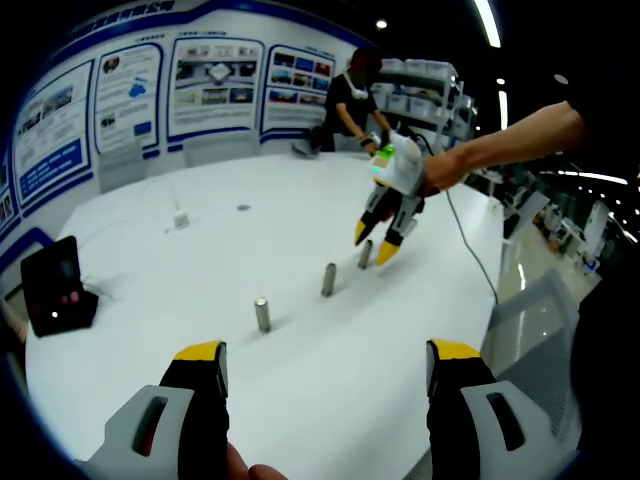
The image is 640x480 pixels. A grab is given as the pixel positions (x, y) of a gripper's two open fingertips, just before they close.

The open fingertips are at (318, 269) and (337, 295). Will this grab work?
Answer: Yes

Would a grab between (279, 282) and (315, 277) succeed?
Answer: No

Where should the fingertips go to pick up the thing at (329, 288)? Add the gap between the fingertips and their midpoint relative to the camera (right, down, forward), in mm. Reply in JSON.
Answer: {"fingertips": [[318, 278], [339, 284]], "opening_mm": 31, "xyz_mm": [8, 53, 305]}

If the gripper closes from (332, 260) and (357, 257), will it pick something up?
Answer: No

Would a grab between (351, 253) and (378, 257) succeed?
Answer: Yes

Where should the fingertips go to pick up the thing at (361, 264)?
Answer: [[351, 252], [378, 258]]

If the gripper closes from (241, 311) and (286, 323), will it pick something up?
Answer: Yes

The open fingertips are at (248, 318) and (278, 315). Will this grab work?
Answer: Yes

